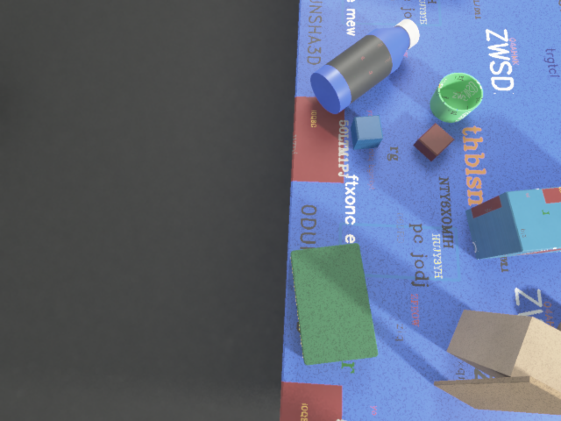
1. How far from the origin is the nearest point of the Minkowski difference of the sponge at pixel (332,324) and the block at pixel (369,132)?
About 10.9 centimetres.
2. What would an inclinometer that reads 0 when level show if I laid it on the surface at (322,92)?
About 90°.
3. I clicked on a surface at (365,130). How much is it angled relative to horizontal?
About 0°.
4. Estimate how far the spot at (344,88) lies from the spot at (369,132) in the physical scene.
About 5.3 centimetres.
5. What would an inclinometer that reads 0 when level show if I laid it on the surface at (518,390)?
About 73°.
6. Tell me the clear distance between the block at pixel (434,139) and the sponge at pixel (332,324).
About 13.1 centimetres.
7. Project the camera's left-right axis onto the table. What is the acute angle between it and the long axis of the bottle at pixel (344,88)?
About 38°.
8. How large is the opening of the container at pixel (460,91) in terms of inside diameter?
About 4.4 centimetres.
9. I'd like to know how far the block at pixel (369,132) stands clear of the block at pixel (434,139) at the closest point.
About 4.0 centimetres.
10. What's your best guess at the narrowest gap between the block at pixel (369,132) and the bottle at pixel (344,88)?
About 1.6 centimetres.
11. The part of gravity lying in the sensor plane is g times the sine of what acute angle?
About 14°.
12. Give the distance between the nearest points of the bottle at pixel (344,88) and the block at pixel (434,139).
About 7.4 centimetres.
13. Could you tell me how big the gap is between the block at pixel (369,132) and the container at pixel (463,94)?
About 6.8 centimetres.
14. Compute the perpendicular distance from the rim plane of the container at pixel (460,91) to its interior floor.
About 2.5 centimetres.
